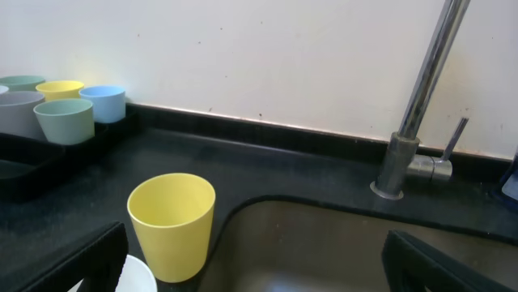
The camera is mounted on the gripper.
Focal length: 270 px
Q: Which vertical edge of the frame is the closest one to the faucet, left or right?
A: right
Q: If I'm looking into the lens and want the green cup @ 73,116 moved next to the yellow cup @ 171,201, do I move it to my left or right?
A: left
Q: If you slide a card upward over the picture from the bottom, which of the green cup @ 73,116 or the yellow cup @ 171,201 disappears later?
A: the green cup
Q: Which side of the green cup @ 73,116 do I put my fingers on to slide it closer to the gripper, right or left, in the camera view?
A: left
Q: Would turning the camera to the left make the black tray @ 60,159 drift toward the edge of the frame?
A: no
